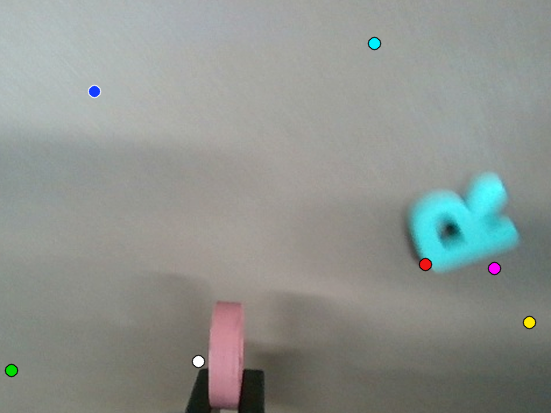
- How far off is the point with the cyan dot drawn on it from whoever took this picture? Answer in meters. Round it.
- About 0.16 m from the camera.
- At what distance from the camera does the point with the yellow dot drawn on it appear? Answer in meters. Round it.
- The camera is 0.17 m from the point with the yellow dot drawn on it.
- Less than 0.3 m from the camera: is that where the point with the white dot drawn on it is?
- yep
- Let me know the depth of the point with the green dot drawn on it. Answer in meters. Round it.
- Around 0.18 m.
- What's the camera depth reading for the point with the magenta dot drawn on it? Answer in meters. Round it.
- I'd estimate 0.17 m.
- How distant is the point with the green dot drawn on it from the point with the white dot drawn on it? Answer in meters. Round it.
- Looks like 0.08 m.
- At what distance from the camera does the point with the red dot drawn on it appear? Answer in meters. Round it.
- Somewhere near 0.17 m.
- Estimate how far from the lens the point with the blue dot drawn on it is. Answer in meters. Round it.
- 0.17 m or so.
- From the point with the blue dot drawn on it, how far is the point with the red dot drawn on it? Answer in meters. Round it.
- Just about 0.14 m.
